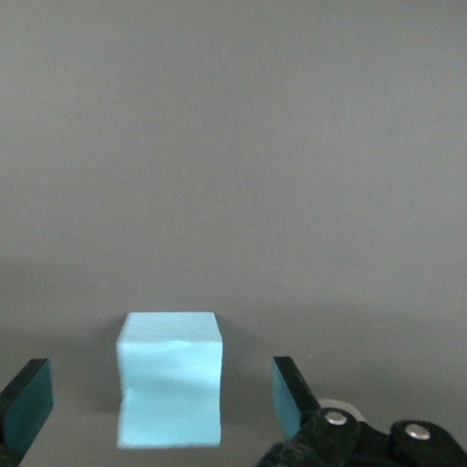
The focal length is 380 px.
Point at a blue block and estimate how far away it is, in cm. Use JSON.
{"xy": [169, 376], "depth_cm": 22.1}
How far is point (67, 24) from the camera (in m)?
0.25
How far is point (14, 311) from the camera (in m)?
0.27
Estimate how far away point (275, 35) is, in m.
0.26
